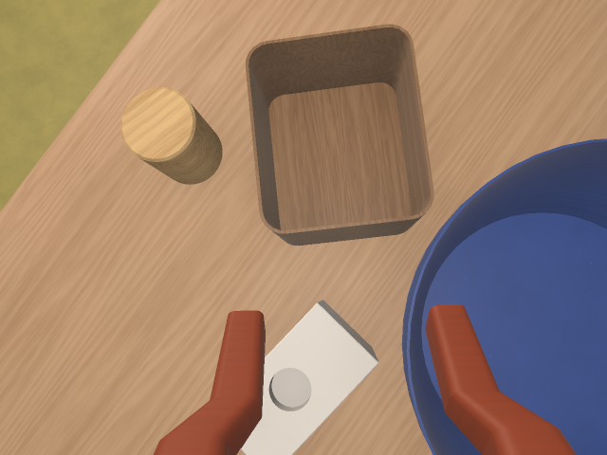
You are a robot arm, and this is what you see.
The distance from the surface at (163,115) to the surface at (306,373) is 0.158 metres.
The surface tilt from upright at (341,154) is 90°.
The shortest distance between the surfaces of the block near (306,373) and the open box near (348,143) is 0.036 metres.
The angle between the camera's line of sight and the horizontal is 82°.
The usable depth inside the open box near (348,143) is 0.073 metres.
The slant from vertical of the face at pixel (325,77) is 0°.
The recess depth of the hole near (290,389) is 0.010 metres.
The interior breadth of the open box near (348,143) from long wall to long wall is 0.085 metres.
